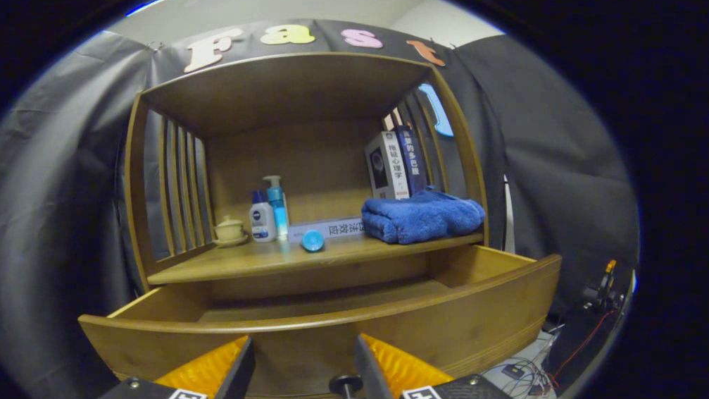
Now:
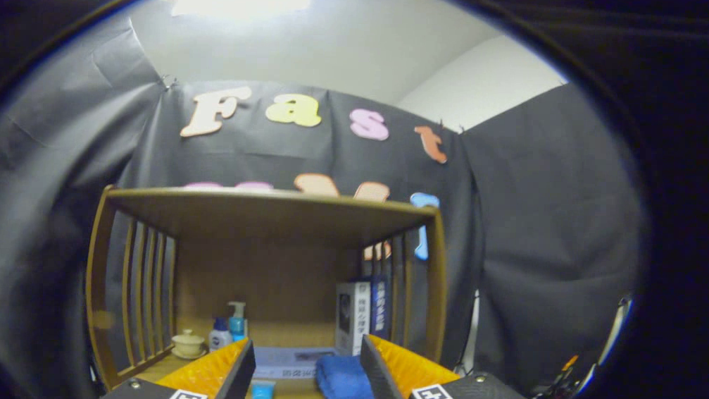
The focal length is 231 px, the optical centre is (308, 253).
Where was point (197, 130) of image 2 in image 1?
[200, 65]
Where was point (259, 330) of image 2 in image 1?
[297, 203]
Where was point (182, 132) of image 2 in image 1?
[186, 70]
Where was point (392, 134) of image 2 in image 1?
[386, 44]
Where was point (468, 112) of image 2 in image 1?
[455, 36]
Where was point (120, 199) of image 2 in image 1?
[152, 94]
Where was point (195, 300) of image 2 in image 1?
[230, 190]
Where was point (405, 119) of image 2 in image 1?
[395, 35]
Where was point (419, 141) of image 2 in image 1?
[414, 49]
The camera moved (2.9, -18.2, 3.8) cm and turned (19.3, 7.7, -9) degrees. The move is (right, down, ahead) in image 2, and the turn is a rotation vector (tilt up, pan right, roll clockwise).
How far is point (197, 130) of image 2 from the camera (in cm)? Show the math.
In image 1: (200, 65)
Lens distortion: too large to triangulate
Depth ≈ 71.9 cm
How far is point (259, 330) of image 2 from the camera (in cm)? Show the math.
In image 1: (297, 203)
Lens distortion: too large to triangulate
Depth ≈ 57.6 cm
